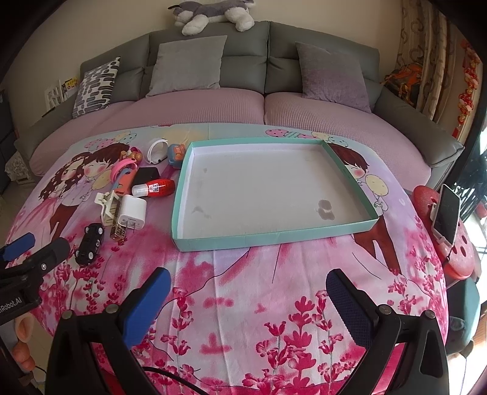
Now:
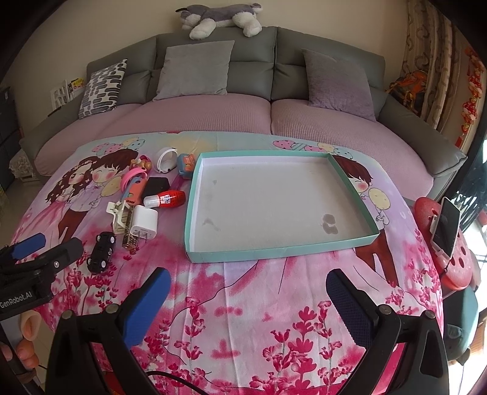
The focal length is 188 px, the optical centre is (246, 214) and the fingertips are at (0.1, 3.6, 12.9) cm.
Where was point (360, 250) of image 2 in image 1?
[359, 236]
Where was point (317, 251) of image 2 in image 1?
[313, 237]
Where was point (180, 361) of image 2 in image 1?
[167, 357]
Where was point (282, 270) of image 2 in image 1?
[275, 257]
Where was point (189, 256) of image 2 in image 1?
[176, 243]
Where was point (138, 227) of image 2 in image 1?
[126, 216]
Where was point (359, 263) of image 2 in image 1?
[358, 250]
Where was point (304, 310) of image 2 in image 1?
[300, 300]
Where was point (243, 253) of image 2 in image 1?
[234, 239]
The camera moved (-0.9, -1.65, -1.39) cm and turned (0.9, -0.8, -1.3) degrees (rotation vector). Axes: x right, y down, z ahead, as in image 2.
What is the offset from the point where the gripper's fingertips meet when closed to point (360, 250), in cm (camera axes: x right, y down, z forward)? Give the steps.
Match in image 1: (359, 236)
Lens distortion: too large to triangulate
Depth ≈ 25.9 cm
Right of the camera ≈ 18.3 cm
Down from the camera ≈ 5.8 cm
Offset = (right, down, depth) − fingertips = (18.3, 5.8, 25.9) − (0.1, 3.6, 12.9) = (18.2, 2.2, 13.0) cm
Would the fingertips close on that exact spot? no
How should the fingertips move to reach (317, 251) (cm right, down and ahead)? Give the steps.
Match in image 1: (313, 237)
Lens distortion: small
Without the rotation = (313, 237) rotated by (-0.9, 0.8, 1.3) degrees = (316, 242)
Shift in y = 242 − 251 = -9 px, too small to triangulate
Depth ≈ 25.0 cm
Right of the camera ≈ 10.0 cm
Down from the camera ≈ 5.3 cm
Offset = (right, down, depth) − fingertips = (10.0, 5.3, 25.0) − (0.1, 3.6, 12.9) = (9.9, 1.7, 12.1) cm
Would the fingertips close on that exact spot? no
